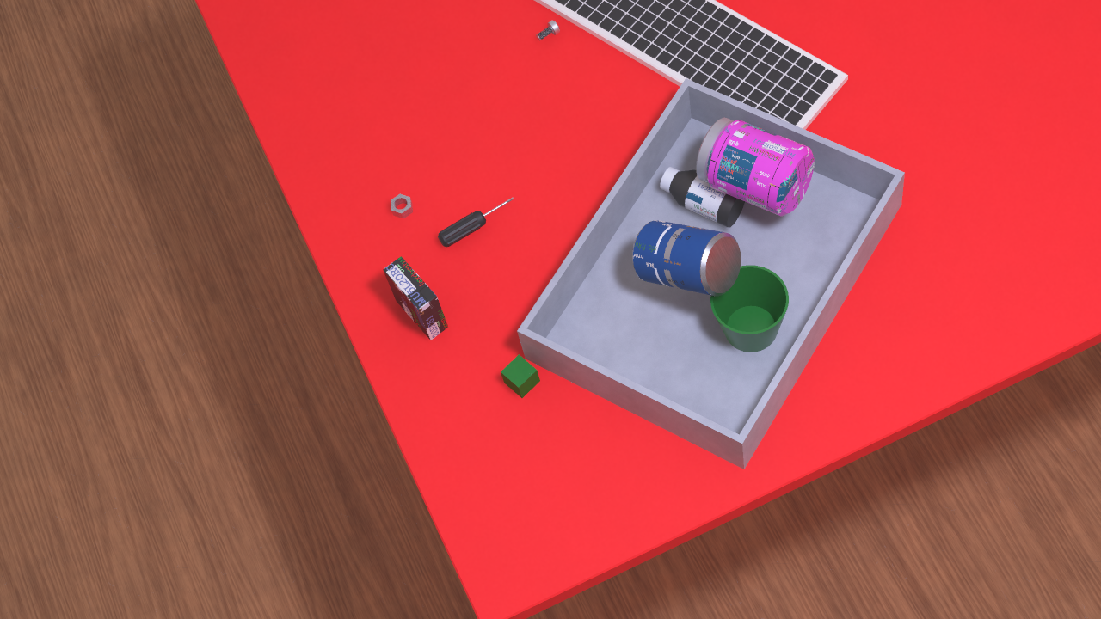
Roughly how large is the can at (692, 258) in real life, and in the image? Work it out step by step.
Physical size ~ 12.6 cm
Edges: (633, 248), (740, 267)
Size in the image = sqrt((740 - 633)**2 + (267 - 248)**2) = 109 px
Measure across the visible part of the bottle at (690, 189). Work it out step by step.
Physical size ~ 10.8 cm
Edges: (664, 172), (736, 219)
Size in the image = sqrt((736 - 664)**2 + (219 - 172)**2) = 86 px
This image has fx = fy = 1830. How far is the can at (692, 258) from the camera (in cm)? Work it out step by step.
Depth = focal length * physical size / size in the image = 1830 * 12.6 / 109 = 211.5 cm
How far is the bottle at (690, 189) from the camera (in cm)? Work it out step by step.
Depth = focal length * physical size / size in the image = 1830 * 10.8 / 86 = 229.8 cm
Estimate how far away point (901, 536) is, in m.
2.820
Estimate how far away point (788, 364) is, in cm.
208.1
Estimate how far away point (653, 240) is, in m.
2.122
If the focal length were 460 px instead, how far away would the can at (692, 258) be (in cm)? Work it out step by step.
Depth = focal length * physical size / size in the image = 460 * 12.6 / 109 = 53.2 cm
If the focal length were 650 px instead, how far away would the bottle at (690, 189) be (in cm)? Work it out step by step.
Depth = focal length * physical size / size in the image = 650 * 10.8 / 86 = 81.6 cm
